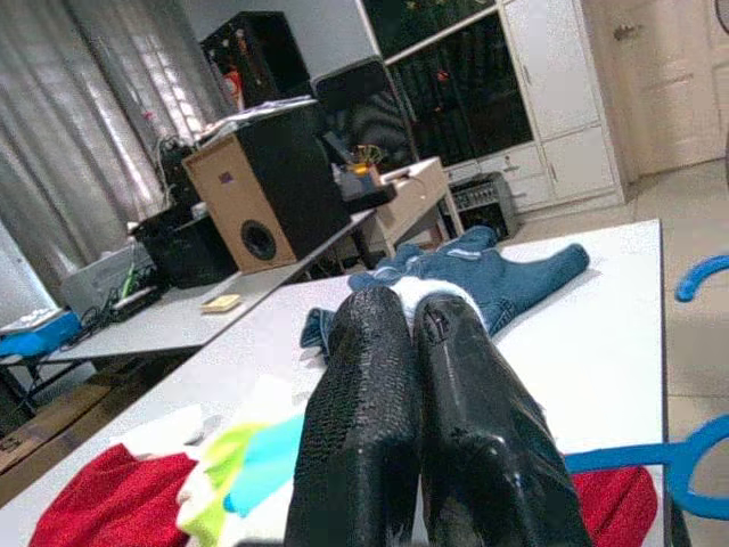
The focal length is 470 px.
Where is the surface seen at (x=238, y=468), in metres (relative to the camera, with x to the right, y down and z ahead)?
(-0.070, 0.107, 0.253)

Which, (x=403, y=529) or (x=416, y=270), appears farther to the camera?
(x=416, y=270)

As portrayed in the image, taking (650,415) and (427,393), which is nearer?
(427,393)

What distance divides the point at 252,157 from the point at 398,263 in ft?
1.590

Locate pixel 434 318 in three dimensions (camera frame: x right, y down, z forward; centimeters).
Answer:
(1.2, 0.8, 7.9)

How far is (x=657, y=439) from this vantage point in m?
0.305

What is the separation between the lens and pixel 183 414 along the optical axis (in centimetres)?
53.3

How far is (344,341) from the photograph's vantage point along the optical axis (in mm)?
74

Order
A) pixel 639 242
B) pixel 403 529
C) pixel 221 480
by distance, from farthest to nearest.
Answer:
1. pixel 639 242
2. pixel 221 480
3. pixel 403 529

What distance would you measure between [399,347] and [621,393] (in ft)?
1.163

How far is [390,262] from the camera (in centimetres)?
78.5

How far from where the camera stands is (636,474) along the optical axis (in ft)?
0.888

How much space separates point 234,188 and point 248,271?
0.768 ft

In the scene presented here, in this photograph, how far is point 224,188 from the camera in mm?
1128

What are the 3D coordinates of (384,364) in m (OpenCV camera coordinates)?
(0.003, 0.013, 0.066)

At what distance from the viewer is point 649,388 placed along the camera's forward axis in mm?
352

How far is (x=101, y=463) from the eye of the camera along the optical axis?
1.514 ft

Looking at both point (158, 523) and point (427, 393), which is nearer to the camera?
point (427, 393)

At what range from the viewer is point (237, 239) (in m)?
1.196

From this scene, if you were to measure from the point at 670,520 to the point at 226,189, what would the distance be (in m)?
1.066

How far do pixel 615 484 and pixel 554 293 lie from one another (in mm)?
285

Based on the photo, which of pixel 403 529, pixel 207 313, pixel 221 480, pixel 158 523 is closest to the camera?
pixel 403 529

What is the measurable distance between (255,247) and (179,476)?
2.684 ft
